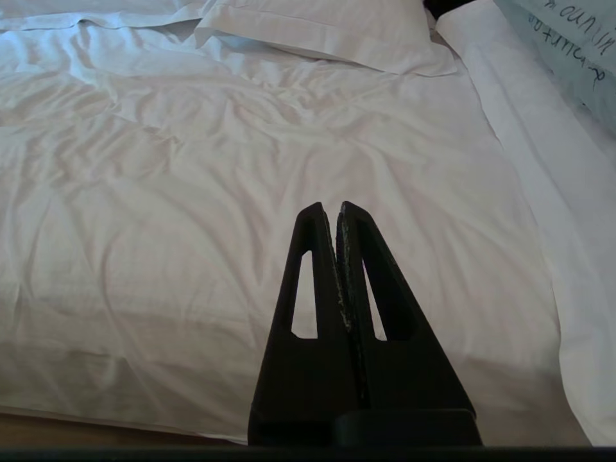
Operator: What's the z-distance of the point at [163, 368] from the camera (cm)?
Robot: 42.6 cm.
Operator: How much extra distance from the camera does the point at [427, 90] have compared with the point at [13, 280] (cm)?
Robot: 30.4 cm.
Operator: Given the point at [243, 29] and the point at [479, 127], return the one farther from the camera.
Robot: The point at [243, 29].
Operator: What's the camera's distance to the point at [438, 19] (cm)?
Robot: 86.2 cm.
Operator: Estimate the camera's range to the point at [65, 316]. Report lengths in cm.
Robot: 41.6 cm.
